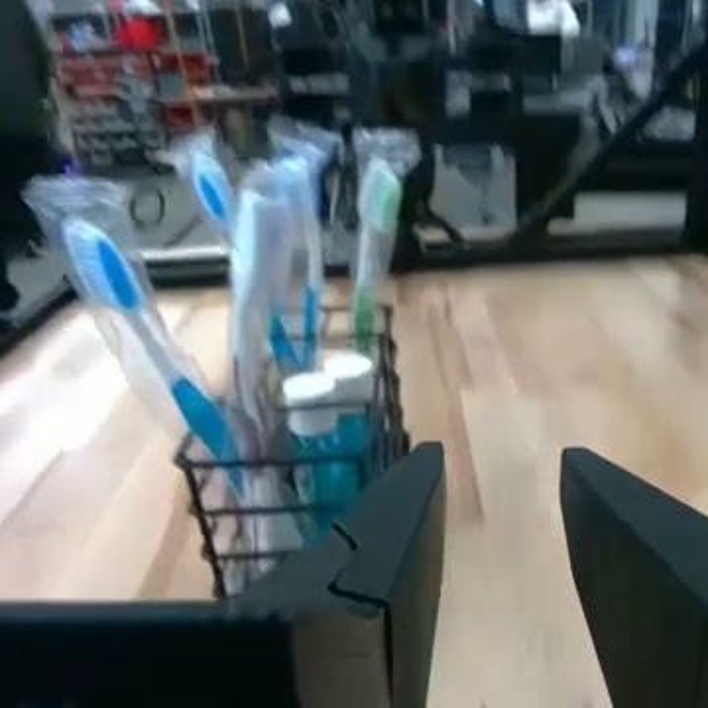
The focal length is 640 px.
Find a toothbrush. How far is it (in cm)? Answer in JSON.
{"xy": [101, 268], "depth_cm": 20.1}
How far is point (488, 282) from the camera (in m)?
0.693
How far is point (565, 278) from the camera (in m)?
0.691
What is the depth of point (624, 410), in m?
0.449
